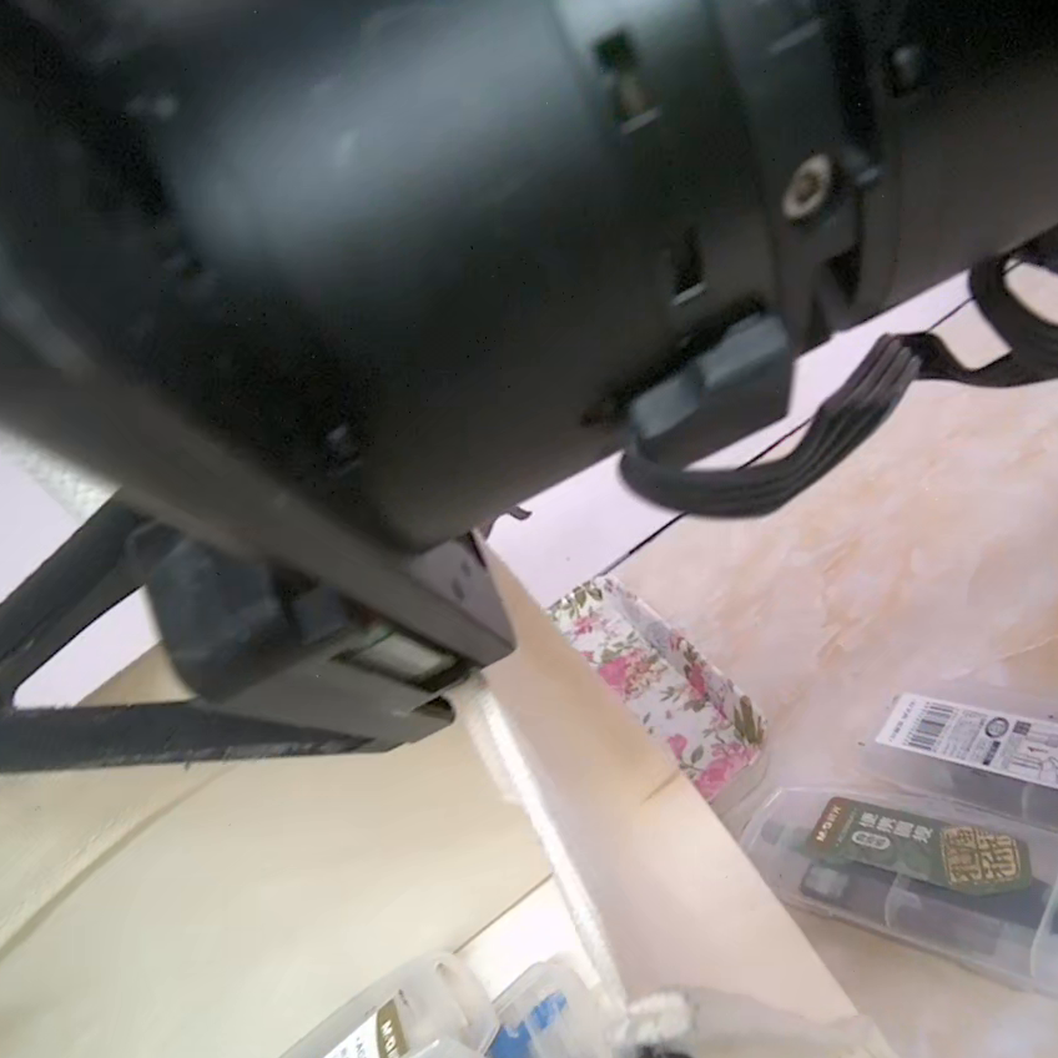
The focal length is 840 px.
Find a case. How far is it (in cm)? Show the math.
Position in the image: (973, 886)
Edges: (927, 949), (975, 808)
Size in the image = √((975 − 927)² + (949 − 808)²) = 149 px
Real size ≈ 4.3 cm
Depth = focal length × real size / size in the image = 840 × 4.3 / 149 = 24.2 cm
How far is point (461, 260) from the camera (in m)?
0.07
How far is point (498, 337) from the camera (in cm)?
7.2
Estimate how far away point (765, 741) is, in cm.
35.2
